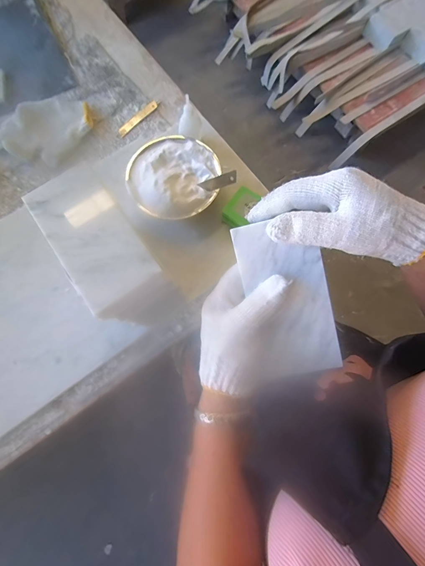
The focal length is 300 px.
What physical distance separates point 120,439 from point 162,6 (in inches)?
84.95

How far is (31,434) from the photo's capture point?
0.424 meters

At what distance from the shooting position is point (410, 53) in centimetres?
150.9

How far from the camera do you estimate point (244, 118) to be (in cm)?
160.6

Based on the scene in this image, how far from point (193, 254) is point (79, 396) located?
0.272m

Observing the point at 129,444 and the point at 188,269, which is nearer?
the point at 188,269

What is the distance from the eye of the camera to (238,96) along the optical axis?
155.7cm

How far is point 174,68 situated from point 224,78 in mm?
277

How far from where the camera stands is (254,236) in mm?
277

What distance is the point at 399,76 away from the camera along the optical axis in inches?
59.04

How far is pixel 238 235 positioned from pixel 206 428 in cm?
18.5

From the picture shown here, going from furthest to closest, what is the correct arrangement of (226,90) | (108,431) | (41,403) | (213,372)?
(226,90), (108,431), (41,403), (213,372)

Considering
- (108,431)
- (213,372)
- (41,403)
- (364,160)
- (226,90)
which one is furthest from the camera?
(364,160)

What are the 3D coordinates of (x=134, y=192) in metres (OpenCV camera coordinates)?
(-0.122, -0.141, 0.463)

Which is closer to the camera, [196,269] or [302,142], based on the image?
[196,269]

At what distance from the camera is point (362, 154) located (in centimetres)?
176.1

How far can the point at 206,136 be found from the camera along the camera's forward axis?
1.756 ft

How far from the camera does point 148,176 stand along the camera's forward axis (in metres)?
0.466

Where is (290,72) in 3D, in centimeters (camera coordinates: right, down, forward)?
(39.1, -105.3, 148.0)

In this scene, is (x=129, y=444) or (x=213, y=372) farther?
(x=129, y=444)

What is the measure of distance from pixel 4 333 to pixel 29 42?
1.923 feet

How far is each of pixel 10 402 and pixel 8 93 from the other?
56.0 cm

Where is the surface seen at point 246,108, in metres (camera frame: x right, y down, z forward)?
(0.181, -0.922, 1.571)
